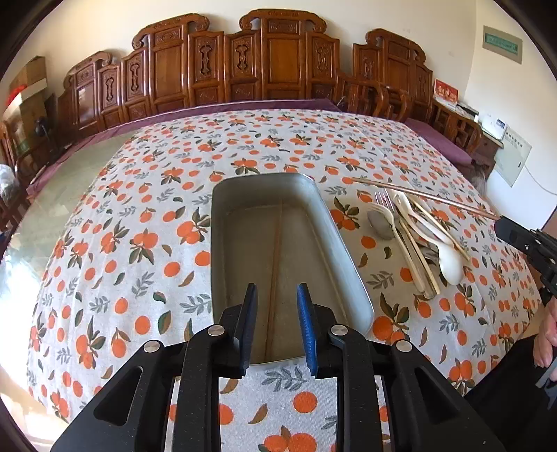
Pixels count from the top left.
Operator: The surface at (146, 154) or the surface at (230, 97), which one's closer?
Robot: The surface at (146, 154)
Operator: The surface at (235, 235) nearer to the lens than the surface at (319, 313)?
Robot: No
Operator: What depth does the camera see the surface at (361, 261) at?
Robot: 0.245 metres
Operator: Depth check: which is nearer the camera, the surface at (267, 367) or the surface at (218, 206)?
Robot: The surface at (267, 367)
